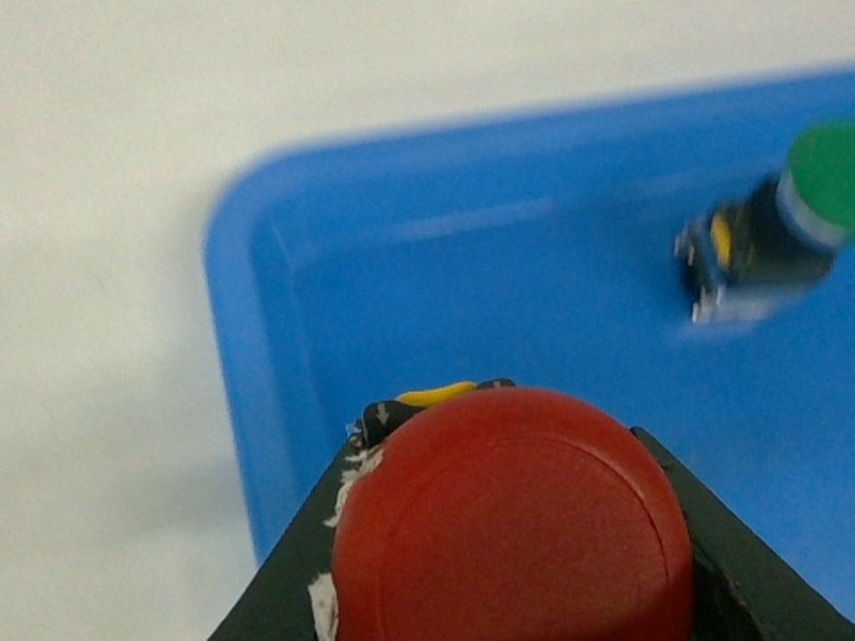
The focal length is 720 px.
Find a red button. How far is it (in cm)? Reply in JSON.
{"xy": [513, 563], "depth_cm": 6.9}
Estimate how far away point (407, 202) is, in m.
0.243
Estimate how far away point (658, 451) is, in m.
0.094
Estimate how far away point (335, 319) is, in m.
0.236
